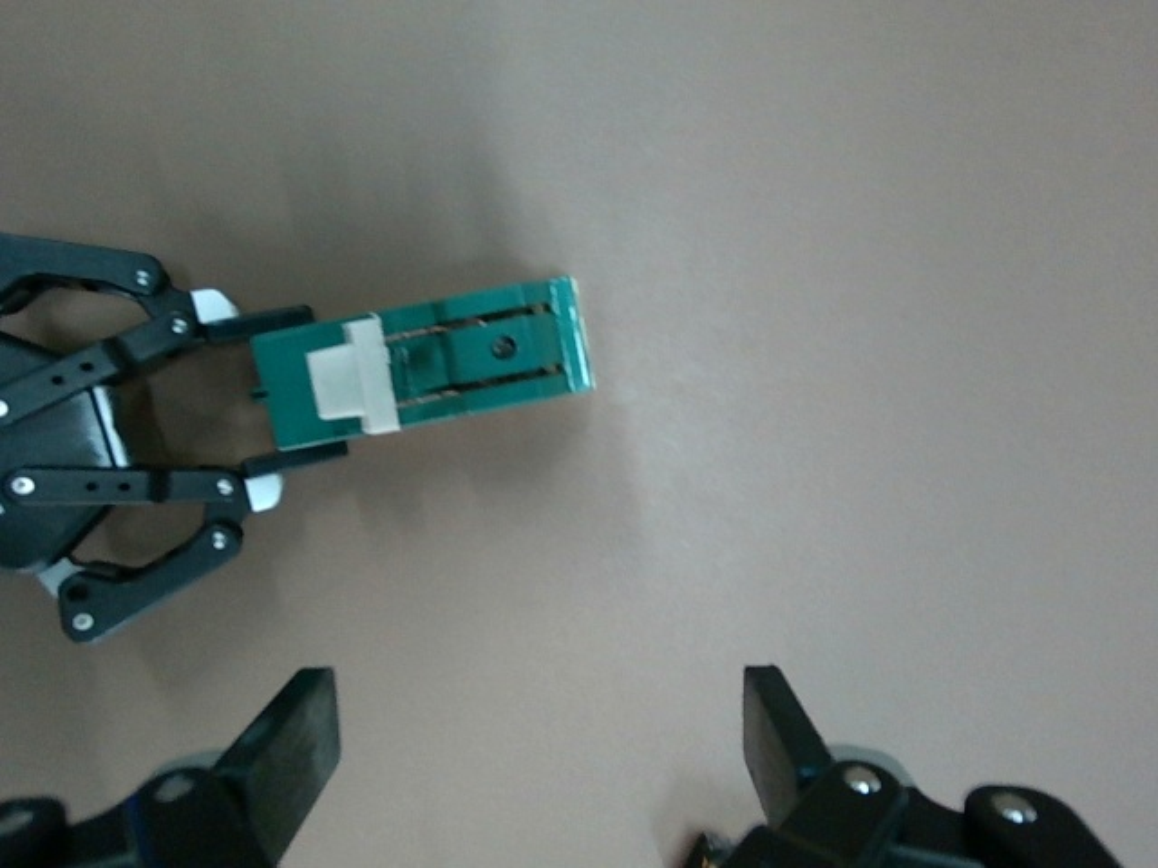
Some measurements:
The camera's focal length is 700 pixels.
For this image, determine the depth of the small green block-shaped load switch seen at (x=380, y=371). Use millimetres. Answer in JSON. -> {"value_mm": 232}
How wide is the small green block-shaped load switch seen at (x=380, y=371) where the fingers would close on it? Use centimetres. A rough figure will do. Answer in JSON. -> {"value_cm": 4}
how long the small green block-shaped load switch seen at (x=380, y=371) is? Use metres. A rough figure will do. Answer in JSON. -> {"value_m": 0.12}
